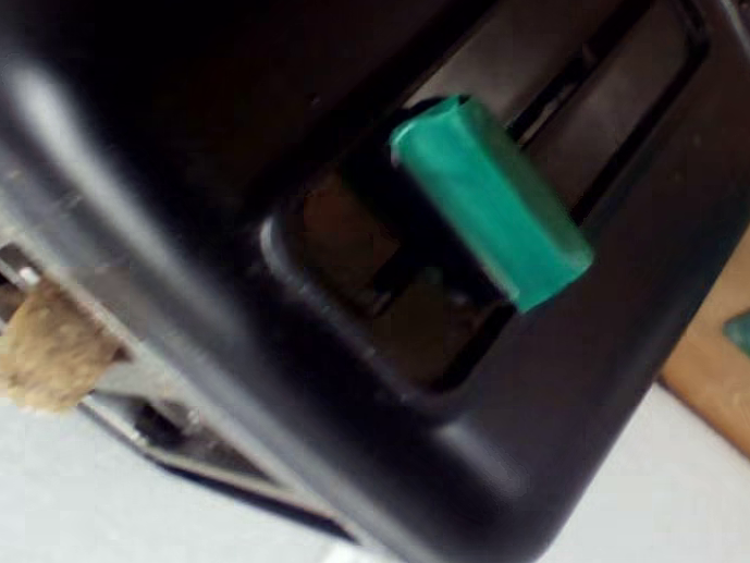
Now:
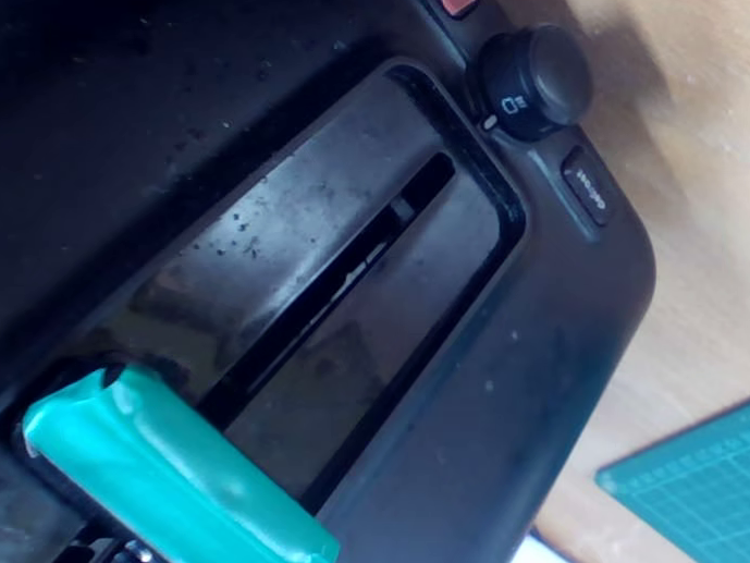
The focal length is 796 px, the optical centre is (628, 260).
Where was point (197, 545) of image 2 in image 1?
[496, 241]
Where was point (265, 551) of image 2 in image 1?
[543, 248]
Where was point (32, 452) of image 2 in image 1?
[394, 162]
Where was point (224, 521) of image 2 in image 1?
[521, 221]
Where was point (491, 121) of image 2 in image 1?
out of view
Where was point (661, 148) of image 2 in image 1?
out of view
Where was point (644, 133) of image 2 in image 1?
out of view
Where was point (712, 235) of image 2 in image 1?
out of view
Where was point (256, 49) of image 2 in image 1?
out of view
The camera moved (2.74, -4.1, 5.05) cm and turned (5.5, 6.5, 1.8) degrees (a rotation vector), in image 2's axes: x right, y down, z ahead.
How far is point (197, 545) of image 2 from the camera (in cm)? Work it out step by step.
In image 1: (496, 241)
Lens distortion: small
With the camera's turn undone = (496, 241) rotated by (-5.5, -6.5, -1.8) degrees = (401, 324)
Parallax in y = 324 - 545 = -221 px
Pixels from centre = 324 - 260 = 64 px
Depth = (focal length · move down - pixels from centre · move ahead) / parallax = (796 · (-4.1) - 64 · 5.05) / (-221) = (-3263.6 - 323.2) / (-221) = -3586.8 / (-221) = 16.2 cm
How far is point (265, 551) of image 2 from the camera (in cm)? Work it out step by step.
In image 1: (543, 248)
Lens distortion: small
With the camera's turn undone = (543, 248) rotated by (-5.5, -6.5, -1.8) degrees = (451, 329)
Parallax in y = 329 - 551 = -222 px
Pixels from centre = 329 - 260 = 69 px
Depth = (focal length · move down - pixels from centre · move ahead) / parallax = (796 · (-4.1) - 69 · 5.05) / (-222) = (-3263.6 - 348.45) / (-222) = -3612.05 / (-222) = 16.3 cm
